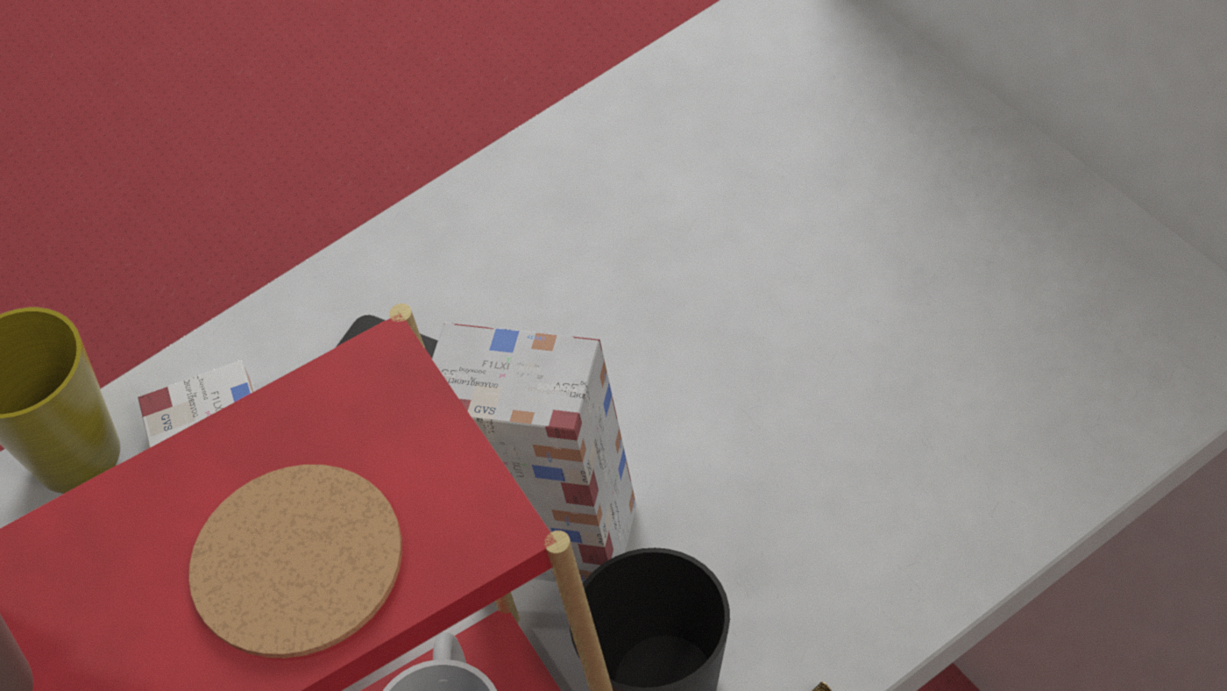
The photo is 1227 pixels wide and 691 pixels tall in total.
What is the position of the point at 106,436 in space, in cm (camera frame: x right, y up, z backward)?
(-33.8, -6.0, -123.8)

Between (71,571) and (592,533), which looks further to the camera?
(592,533)

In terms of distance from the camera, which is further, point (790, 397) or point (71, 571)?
point (790, 397)

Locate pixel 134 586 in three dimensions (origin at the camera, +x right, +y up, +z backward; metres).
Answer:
(-0.213, -0.107, -0.827)

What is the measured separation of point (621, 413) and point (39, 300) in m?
1.611

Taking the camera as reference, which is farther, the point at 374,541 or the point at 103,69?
the point at 103,69

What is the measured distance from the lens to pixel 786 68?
55.12 inches

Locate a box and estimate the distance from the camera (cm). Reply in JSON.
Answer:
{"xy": [549, 429], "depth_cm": 101.6}

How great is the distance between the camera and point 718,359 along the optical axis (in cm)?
125.2

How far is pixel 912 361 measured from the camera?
1.231m

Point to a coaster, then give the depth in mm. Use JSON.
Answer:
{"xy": [295, 561], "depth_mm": 820}

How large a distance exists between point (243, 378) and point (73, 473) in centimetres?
12.7

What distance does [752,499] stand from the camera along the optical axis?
3.886 ft

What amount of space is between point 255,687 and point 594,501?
0.323 m

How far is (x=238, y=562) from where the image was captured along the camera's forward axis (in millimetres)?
823

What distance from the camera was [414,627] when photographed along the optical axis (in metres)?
0.800

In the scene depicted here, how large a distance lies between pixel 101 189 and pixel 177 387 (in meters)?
1.566

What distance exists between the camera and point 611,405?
3.580 feet

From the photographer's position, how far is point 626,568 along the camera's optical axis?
1.083 metres
